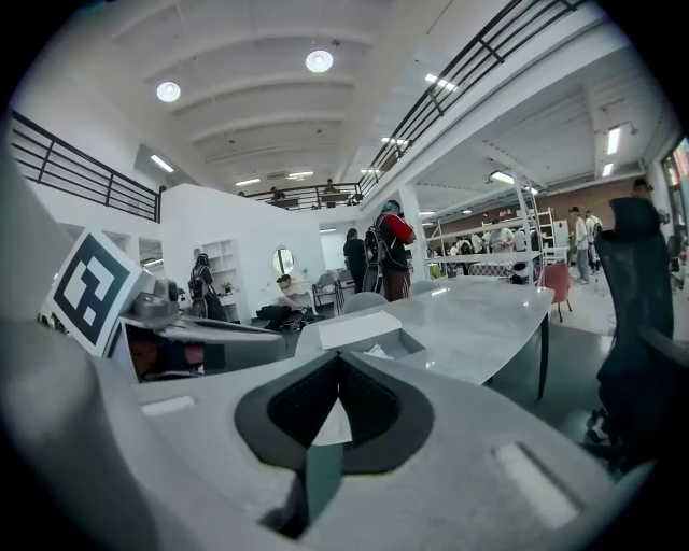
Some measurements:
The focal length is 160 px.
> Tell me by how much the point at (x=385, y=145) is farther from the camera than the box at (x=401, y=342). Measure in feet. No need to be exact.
Roughly 9 ft.
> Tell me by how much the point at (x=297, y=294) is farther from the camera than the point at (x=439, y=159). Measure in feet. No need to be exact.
Roughly 4 ft.
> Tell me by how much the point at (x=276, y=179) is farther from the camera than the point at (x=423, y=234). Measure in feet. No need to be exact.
Roughly 10 ft.
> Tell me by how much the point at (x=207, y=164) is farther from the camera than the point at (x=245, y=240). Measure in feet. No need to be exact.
Roughly 4 ft.
